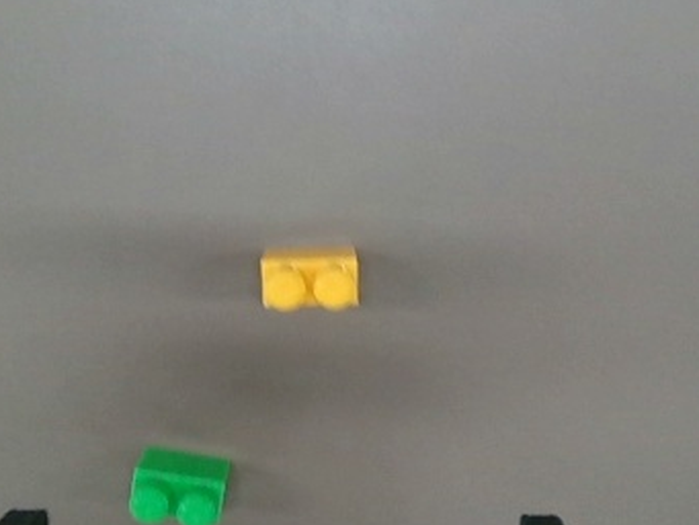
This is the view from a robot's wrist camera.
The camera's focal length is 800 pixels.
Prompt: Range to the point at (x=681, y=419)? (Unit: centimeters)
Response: Roughly 59.6 cm.

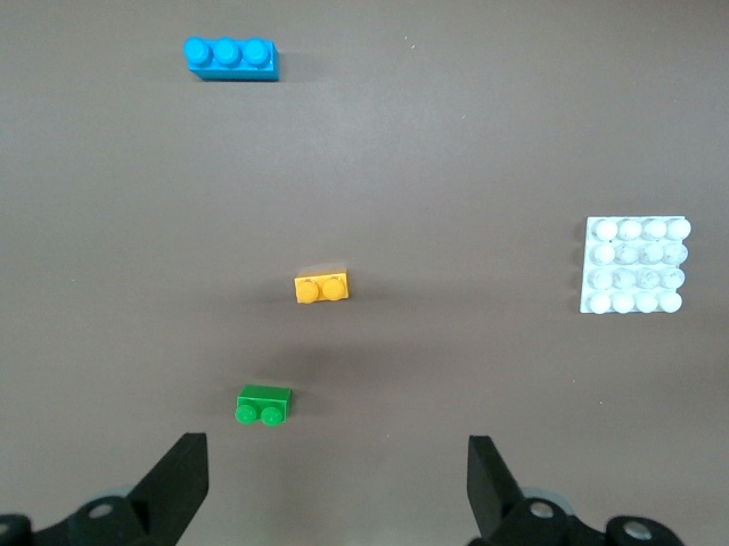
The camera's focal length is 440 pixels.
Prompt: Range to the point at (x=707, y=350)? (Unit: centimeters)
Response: Roughly 60.8 cm.

